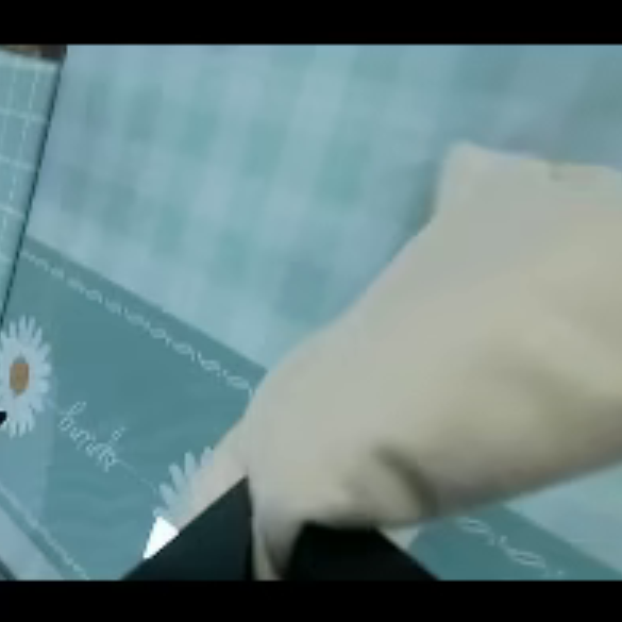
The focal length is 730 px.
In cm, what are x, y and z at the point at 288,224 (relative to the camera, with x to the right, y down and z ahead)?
(-1.6, -6.1, 52.5)

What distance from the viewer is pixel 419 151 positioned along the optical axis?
1.509 ft

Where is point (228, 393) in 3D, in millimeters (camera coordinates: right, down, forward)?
(-62, 62, 544)

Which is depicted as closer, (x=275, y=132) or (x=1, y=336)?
(x=275, y=132)

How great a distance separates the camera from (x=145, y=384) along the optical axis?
0.610 meters

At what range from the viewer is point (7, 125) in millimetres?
786

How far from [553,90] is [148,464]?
40.5 centimetres

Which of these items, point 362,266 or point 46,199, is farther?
point 46,199

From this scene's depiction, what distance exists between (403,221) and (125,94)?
34.0 centimetres

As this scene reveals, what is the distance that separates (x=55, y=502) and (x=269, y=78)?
16.94 inches

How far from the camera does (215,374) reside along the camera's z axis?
0.556 meters

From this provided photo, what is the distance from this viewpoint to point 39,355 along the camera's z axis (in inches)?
28.43

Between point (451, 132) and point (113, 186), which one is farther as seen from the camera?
point (113, 186)

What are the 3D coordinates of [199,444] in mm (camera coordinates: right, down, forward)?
(-86, 104, 558)

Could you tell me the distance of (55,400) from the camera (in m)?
0.695

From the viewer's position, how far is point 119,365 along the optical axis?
636 millimetres

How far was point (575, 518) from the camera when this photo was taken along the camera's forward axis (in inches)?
14.85

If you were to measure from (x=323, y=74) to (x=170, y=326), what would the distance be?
0.230 m

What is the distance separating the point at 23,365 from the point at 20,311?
0.195ft

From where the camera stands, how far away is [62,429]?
0.683 metres

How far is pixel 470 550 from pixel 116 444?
338 millimetres
